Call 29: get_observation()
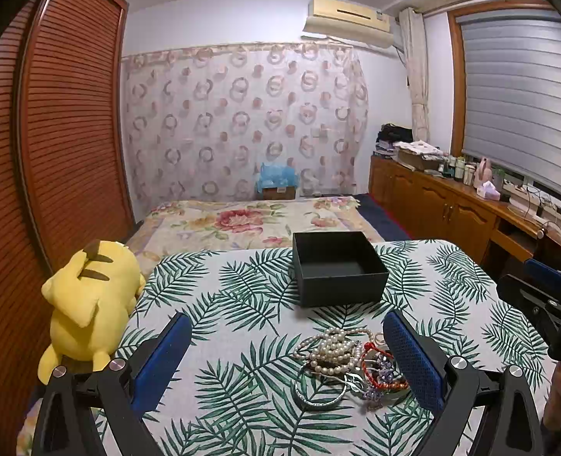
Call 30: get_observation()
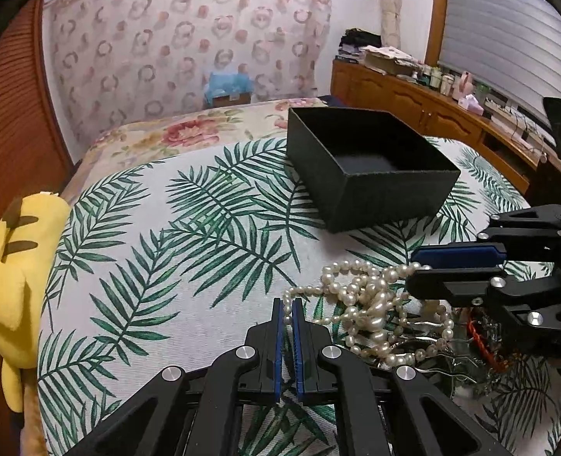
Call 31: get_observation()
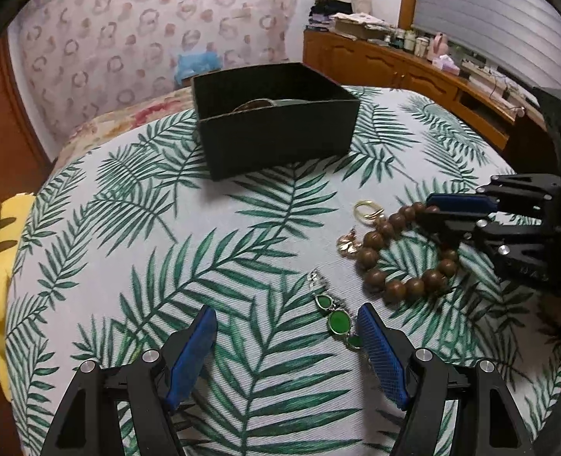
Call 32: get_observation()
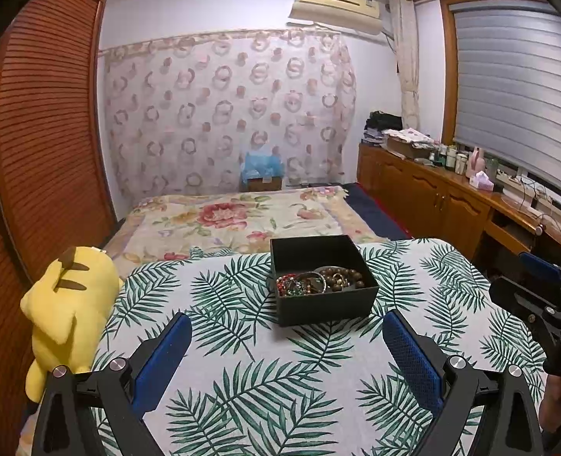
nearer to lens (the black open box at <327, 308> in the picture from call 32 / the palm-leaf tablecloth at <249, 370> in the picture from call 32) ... the palm-leaf tablecloth
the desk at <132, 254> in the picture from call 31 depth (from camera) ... 14.5 cm
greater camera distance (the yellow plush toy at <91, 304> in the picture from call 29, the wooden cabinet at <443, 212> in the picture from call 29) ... the wooden cabinet
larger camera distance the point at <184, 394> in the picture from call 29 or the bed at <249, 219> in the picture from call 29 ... the bed at <249, 219> in the picture from call 29
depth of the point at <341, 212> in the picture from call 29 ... 142.7 cm
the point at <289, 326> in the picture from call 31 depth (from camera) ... 11.9 cm
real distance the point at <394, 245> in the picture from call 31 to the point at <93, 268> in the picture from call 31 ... 22.0 cm
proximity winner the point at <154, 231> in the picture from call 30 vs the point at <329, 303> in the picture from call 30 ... the point at <329, 303> in the picture from call 30
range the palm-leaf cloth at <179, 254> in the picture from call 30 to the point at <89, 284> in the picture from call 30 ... 8.6 cm
